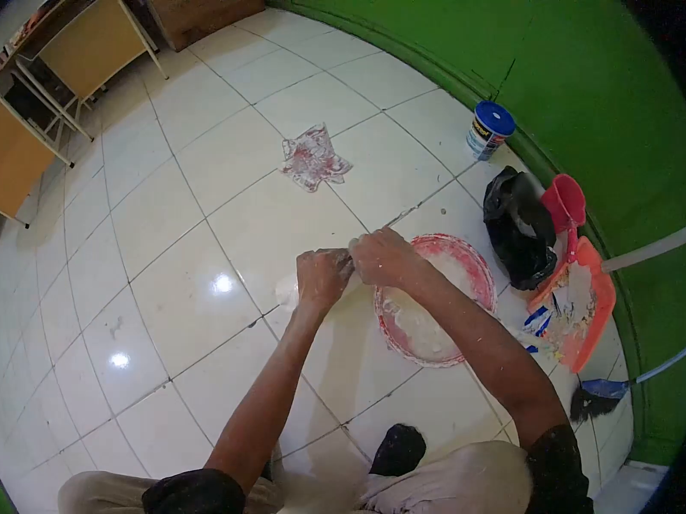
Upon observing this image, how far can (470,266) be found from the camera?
0.57 meters

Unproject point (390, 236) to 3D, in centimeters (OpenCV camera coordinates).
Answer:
(7.2, -3.1, 39.9)

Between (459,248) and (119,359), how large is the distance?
92.3 cm

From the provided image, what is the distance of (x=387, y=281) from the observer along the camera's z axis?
37.9 cm

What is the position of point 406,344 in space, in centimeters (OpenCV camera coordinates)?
(13.6, 18.0, 51.8)

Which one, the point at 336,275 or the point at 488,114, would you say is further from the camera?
the point at 488,114

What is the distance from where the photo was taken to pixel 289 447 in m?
0.46

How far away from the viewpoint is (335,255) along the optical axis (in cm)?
44.0

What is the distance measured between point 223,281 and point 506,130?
80.7 centimetres

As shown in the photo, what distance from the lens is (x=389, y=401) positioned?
49.5 centimetres

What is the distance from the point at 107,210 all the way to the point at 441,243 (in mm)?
1019

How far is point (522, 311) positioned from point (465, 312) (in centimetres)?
36.1

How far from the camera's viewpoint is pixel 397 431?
0.46 metres

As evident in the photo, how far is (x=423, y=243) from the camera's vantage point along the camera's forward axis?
22.82 inches

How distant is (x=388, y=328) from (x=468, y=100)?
0.78m

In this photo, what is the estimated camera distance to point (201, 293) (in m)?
0.54

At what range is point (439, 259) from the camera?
581 millimetres

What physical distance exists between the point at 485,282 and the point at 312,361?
17.10 inches

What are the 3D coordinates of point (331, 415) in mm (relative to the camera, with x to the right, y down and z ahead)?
(-18, 331, 482)
